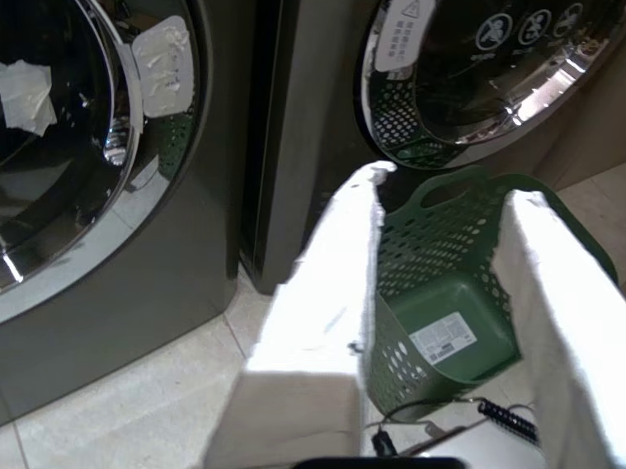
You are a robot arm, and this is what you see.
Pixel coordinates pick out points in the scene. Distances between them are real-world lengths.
Next, the distance between point (259,311) and point (6,175). A rough figure will do. Reply in plain English. Answer: Measured point to point, point (259,311) and point (6,175) are 560 mm apart.
Next, the distance between point (78,467) and point (583,218). A rough figure will do. Reply in plain English. Answer: Measured point to point, point (78,467) and point (583,218) are 1152 mm apart.
Next, the distance between point (166,457) and point (124,442). A rough figure will do. Reply in plain English. Answer: Measured point to point, point (166,457) and point (124,442) are 67 mm apart.
Depth-wise, point (6,175) or point (259,311): which comes first? Reply in plain English. Answer: Of point (6,175) and point (259,311), the shallower in depth is point (6,175).
Of point (583,218) and point (166,457), which lies nearer to the camera? Reply in plain English. Answer: In the depth comparison of point (583,218) and point (166,457), the closer one is point (166,457).
please estimate depth for point (78,467)
A rough figure will do. Reply in plain English. Answer: The depth of point (78,467) is 843 mm.
